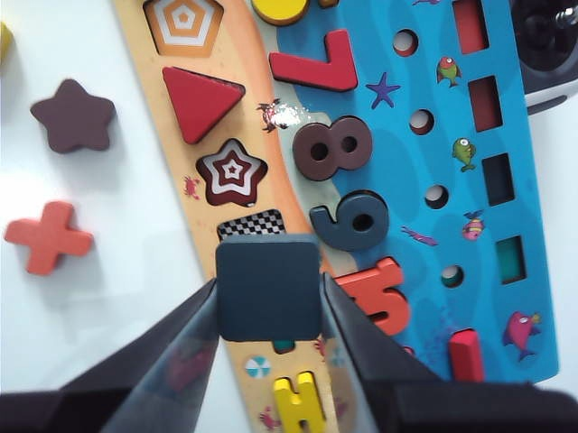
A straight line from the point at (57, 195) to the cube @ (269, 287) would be 129 mm long.
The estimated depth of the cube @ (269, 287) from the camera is 126 mm.
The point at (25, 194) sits 191 mm from the camera.
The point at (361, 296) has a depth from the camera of 213 mm.
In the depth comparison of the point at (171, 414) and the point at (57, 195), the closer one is the point at (171, 414).
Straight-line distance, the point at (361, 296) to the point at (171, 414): 133 mm.
